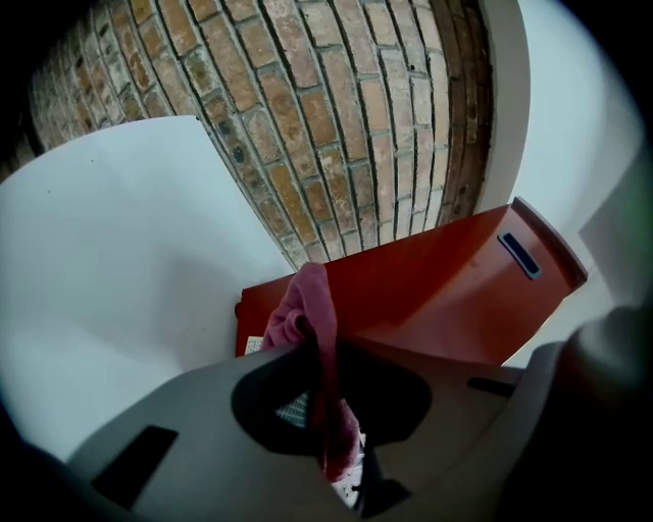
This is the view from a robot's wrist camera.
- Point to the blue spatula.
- There isn't a blue spatula in this view.
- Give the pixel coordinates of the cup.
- No cup in view, so I can't say.
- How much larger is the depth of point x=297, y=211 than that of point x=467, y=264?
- 23.3 cm
